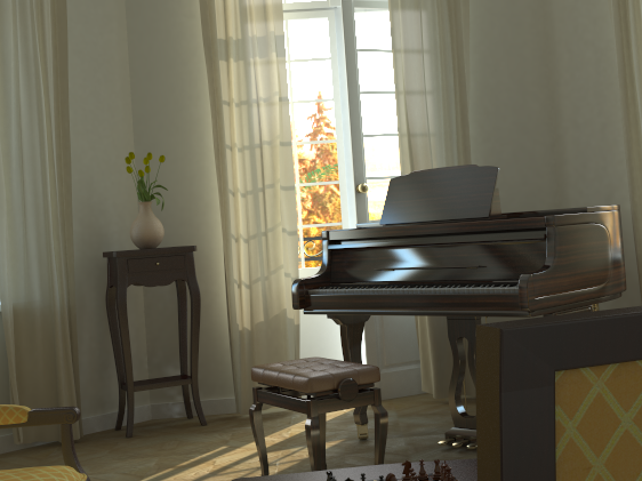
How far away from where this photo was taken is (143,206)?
21.0 feet

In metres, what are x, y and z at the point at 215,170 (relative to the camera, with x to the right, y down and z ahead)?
(-0.70, -0.46, 6.76)

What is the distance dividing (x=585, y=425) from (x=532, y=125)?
605 centimetres

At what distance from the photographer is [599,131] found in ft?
21.2

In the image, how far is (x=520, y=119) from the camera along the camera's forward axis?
6718mm

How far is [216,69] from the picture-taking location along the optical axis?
261 inches

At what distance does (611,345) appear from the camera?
2.78ft

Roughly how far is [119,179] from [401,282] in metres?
2.38

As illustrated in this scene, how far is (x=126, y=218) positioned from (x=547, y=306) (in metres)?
3.26

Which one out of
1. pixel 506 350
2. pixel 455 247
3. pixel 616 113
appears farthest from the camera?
pixel 616 113

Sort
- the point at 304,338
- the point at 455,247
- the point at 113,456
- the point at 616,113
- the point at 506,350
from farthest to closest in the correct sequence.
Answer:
the point at 304,338 > the point at 616,113 > the point at 113,456 > the point at 455,247 > the point at 506,350

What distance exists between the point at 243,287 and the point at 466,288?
2.24m

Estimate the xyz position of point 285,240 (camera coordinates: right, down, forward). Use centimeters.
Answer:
(-23, 0, 661)

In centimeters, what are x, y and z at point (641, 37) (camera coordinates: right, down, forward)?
(196, -124, 605)

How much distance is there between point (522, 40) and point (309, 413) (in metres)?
3.48

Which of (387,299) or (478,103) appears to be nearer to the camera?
(387,299)

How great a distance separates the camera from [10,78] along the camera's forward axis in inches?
236

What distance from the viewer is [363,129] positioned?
6793mm

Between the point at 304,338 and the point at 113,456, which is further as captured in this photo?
the point at 304,338

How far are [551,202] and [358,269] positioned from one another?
1.94 metres

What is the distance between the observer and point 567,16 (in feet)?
21.6

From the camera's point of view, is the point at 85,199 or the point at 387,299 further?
the point at 85,199

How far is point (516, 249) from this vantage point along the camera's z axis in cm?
466
